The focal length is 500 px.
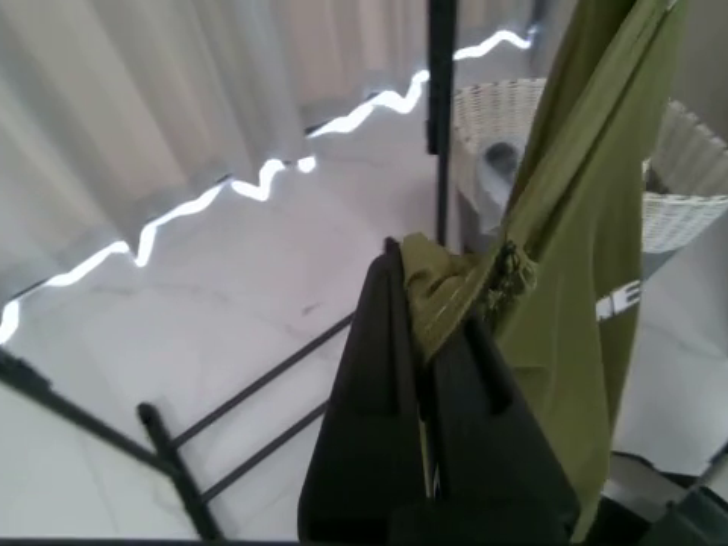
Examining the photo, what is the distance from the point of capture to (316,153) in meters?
1.604

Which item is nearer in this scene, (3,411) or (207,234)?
(3,411)

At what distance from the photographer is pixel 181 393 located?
1137 millimetres

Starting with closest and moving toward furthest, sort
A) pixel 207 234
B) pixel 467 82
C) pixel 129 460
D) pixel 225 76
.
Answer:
pixel 129 460 → pixel 225 76 → pixel 207 234 → pixel 467 82

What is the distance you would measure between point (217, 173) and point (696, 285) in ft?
4.360

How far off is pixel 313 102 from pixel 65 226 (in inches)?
31.60

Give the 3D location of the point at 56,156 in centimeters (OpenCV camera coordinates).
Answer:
(-71.9, -27.2, 114.2)

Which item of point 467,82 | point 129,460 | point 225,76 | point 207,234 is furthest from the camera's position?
point 467,82

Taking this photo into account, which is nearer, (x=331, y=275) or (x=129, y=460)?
(x=129, y=460)

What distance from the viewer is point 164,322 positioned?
4.143 feet

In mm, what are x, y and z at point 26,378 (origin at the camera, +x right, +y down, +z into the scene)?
(-425, 133, 612)

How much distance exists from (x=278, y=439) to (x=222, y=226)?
682 mm

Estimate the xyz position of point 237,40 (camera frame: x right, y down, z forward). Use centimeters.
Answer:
(-31.8, -58.9, 123.4)

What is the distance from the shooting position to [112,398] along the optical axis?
114.9cm

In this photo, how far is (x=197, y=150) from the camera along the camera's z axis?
55.22 inches

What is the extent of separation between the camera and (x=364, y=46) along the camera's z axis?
1.546 meters

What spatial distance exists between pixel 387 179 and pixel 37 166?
91.5 centimetres

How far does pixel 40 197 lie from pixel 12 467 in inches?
25.02

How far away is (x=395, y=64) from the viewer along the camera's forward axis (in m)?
1.628

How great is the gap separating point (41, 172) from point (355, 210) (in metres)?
0.800

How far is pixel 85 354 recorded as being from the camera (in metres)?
1.232

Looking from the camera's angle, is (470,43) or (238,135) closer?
(238,135)

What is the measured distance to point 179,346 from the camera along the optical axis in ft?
3.982
